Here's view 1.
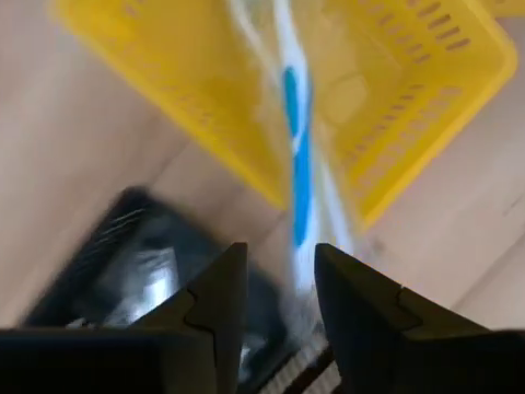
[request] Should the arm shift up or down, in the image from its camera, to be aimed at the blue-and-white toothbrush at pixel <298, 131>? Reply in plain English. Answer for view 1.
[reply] In image space, the end effector points at the blue-and-white toothbrush at pixel <298, 131> after moving up.
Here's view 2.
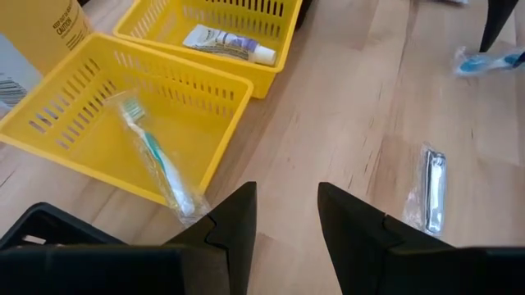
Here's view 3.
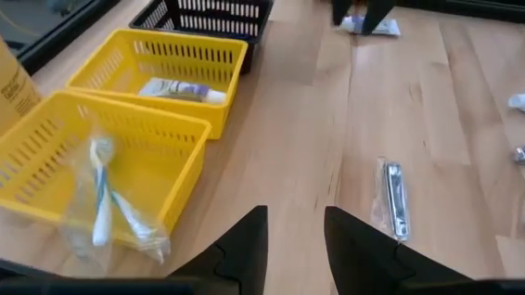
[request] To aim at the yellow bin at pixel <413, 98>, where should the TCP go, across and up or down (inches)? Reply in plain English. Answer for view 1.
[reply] The lateral and vertical move bringing the gripper in line with the yellow bin at pixel <413, 98> is 2.7 in right and 1.7 in up.
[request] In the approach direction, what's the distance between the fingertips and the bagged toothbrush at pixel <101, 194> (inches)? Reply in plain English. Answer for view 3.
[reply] Along the tool axis, the bagged toothbrush at pixel <101, 194> sits beyond the tool tip by 3.2 in.
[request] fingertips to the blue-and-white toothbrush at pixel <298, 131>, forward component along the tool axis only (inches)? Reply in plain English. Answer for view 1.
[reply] Ignoring sideways offset, the blue-and-white toothbrush at pixel <298, 131> is ahead of the fingertips along the approach axis by 1.8 in.
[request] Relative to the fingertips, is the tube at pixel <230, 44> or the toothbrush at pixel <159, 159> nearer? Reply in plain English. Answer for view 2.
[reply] The fingertips lie closer to one of the tube at pixel <230, 44> and the toothbrush at pixel <159, 159>: the toothbrush.
